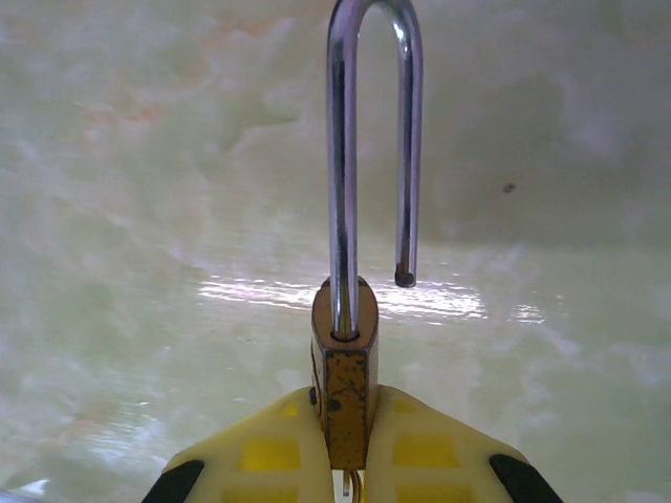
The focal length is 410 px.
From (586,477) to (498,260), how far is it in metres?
0.095

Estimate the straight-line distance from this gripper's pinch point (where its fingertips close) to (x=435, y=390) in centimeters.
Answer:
7.1

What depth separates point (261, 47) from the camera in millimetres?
123

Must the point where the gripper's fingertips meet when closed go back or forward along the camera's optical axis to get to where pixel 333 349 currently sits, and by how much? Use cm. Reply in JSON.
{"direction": "back", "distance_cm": 1.9}

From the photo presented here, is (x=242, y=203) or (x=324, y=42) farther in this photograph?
(x=242, y=203)

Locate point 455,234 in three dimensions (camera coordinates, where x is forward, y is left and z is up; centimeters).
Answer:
(13.0, -3.7, 0.6)

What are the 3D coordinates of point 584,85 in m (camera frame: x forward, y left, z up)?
(0.107, -0.065, 0.044)

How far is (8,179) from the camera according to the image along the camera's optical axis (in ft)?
0.536

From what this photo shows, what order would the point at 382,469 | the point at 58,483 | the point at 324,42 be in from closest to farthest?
1. the point at 382,469
2. the point at 324,42
3. the point at 58,483

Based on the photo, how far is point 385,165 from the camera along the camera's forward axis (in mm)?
127

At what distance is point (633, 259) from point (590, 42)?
63 mm

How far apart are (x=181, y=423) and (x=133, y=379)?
0.101 ft

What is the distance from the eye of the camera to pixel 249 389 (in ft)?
0.572

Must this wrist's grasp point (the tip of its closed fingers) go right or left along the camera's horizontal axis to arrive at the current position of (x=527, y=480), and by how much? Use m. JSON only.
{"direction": "right", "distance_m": 0.025}

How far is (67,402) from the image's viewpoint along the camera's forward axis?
207 mm

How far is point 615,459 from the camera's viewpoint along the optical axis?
0.146 metres

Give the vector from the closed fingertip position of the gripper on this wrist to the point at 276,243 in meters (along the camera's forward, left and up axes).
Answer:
(0.053, 0.024, 0.039)

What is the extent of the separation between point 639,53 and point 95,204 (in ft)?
0.598

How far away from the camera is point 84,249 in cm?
16.8

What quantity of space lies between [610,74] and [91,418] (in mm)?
258

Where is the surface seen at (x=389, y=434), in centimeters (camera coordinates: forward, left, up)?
(7.1, -0.9, -3.2)

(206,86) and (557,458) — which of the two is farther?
(557,458)

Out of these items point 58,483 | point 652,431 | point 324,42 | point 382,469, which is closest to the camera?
point 382,469

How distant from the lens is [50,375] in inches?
7.97

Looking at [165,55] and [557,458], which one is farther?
[557,458]

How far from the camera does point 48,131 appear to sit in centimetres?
15.1

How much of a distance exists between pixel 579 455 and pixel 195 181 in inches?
6.75
